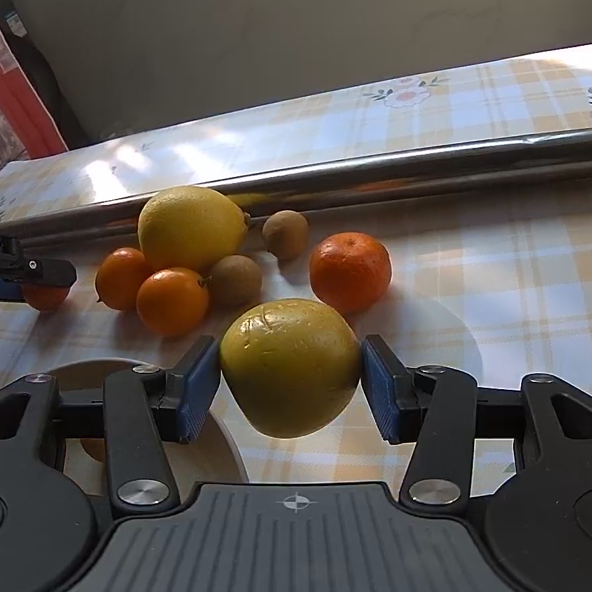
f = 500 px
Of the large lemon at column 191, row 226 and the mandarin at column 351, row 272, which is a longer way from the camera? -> The large lemon
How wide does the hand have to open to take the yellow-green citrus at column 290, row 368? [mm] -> 37 millimetres
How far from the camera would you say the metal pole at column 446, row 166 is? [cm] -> 26.4 centimetres
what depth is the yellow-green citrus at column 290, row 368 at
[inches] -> 4.8 inches
